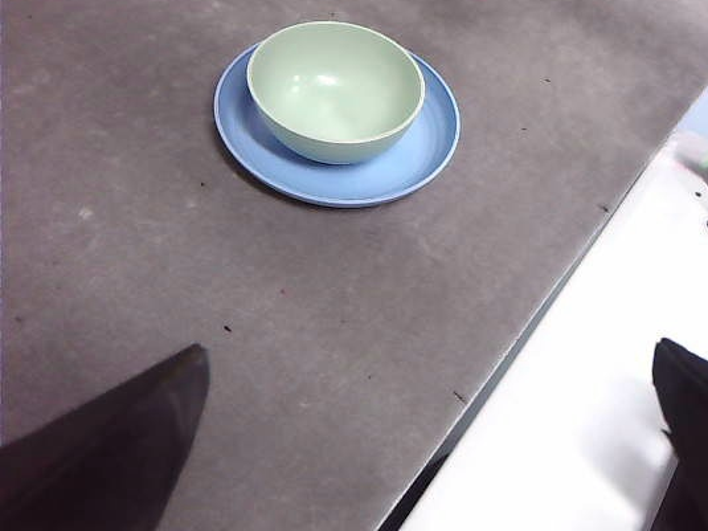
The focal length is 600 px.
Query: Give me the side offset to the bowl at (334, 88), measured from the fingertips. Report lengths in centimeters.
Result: Left: 8.8 centimetres.
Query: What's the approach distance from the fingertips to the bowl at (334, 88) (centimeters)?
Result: 42.4 centimetres.
